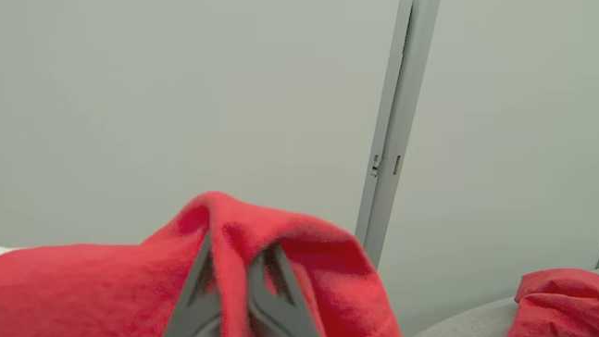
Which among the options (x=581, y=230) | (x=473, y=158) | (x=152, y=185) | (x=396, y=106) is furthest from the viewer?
(x=581, y=230)

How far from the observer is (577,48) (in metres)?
1.01

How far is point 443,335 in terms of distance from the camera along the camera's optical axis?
22.63 inches

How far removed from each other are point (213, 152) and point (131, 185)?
118 millimetres

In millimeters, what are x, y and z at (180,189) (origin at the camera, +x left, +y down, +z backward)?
(157, 26, -582)

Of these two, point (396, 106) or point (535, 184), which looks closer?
point (396, 106)

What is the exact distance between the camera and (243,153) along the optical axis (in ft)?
2.06

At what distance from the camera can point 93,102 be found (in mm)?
489

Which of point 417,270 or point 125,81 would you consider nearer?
point 125,81

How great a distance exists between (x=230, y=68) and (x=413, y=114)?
358mm

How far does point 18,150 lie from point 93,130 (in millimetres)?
84

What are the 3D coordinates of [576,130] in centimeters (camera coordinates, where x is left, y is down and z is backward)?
(-61.2, -8.2, -110.8)

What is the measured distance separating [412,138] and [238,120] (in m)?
0.35

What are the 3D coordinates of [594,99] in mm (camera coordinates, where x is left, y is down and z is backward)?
(-650, -150, -1112)

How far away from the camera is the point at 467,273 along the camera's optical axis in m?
1.05

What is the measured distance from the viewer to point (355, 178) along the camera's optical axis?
77.2 centimetres

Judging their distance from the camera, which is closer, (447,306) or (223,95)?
(223,95)

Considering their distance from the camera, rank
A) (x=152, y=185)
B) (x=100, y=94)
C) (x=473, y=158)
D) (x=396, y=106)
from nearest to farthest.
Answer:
(x=100, y=94) < (x=152, y=185) < (x=396, y=106) < (x=473, y=158)

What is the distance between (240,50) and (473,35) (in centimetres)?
44.6

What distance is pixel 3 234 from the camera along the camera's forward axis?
461 millimetres

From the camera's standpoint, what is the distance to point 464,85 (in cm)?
85.5

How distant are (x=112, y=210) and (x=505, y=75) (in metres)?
0.75

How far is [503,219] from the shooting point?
106.0 centimetres
